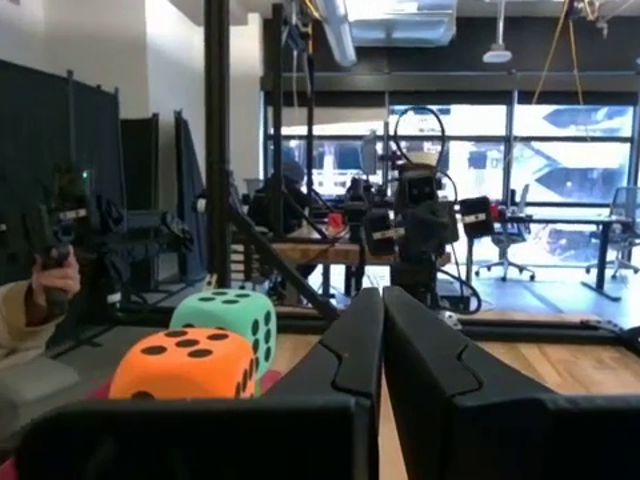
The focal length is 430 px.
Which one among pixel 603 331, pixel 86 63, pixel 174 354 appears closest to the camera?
pixel 174 354

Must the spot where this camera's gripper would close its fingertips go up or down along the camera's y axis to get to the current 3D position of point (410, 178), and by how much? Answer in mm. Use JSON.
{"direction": "up", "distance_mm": 109}

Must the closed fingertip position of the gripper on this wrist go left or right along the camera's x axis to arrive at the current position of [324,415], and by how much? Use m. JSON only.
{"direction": "left", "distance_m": 0.017}

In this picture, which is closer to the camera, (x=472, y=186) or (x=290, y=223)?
(x=290, y=223)

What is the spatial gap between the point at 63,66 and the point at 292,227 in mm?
2549

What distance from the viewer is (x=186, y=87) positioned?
13.342 feet

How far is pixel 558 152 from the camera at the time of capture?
14.589 feet

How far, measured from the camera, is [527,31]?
14.299 feet

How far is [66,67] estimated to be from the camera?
3.487 metres

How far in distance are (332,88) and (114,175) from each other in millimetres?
2516

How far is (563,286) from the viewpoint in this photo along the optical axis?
14.039ft

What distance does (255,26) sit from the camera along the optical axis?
15.037ft

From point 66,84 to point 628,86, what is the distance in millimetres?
5028

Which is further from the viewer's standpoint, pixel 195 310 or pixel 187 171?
pixel 187 171

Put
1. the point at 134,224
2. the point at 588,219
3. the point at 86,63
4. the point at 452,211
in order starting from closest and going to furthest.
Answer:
the point at 452,211 → the point at 134,224 → the point at 86,63 → the point at 588,219

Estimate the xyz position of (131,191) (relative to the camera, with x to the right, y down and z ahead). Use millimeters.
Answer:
(-1511, -392, 3591)

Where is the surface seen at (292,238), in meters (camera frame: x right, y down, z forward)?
(-0.120, -0.009, 2.004)

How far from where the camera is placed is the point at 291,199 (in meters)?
2.321

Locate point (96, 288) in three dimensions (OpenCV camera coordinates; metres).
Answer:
(-0.437, 0.096, 0.879)

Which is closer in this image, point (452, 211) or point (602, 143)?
point (452, 211)

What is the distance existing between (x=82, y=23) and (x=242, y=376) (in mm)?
4039

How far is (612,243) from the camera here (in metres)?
4.280

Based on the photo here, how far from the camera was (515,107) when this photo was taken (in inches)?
176.24

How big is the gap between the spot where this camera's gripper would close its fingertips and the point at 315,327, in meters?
0.706

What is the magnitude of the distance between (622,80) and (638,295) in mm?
2181

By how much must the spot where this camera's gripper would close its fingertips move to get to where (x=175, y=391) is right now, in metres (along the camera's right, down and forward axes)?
(-0.104, 0.073, 0.158)

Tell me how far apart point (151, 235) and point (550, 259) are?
4550 mm
